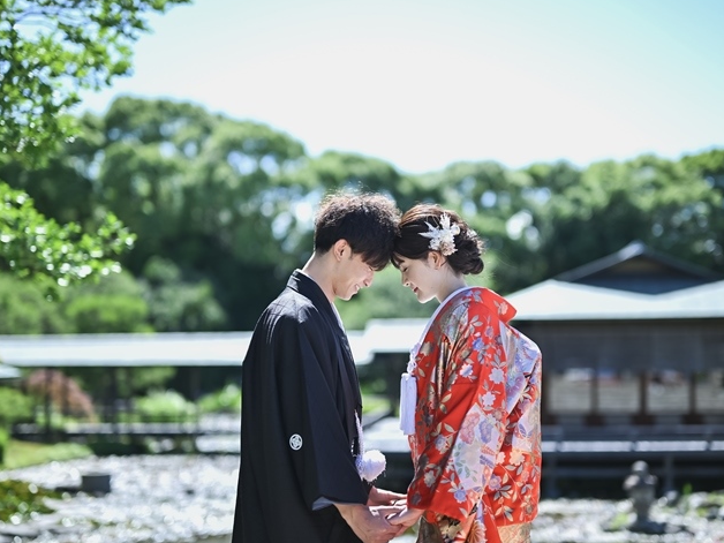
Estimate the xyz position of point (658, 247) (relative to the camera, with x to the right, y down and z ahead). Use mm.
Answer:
(10281, -839, 35441)

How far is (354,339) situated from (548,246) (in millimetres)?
13984

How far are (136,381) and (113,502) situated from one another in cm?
1644

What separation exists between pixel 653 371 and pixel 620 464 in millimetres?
1592

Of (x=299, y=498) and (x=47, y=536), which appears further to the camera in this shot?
(x=47, y=536)

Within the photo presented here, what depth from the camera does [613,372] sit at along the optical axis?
16.5 metres

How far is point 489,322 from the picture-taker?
11.2 feet

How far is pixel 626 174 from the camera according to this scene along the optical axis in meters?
38.6

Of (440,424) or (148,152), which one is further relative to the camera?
(148,152)

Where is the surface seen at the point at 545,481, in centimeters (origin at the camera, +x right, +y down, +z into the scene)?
(281, 321, 1565)

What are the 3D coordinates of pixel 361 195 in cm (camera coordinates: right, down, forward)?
(0, -26, 353)

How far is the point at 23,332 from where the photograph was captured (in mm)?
29037

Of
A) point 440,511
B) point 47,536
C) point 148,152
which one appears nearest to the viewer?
point 440,511

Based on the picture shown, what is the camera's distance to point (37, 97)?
6283mm

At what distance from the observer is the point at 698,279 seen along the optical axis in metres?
18.0

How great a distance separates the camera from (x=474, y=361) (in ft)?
11.0

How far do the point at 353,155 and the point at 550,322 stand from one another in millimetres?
27637

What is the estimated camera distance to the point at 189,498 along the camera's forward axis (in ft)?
49.9

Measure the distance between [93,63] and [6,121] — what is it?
793mm

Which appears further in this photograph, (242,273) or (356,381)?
(242,273)

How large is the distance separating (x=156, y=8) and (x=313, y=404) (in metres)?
3.99

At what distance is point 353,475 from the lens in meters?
3.35

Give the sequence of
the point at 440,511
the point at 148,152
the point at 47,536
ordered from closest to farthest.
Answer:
1. the point at 440,511
2. the point at 47,536
3. the point at 148,152
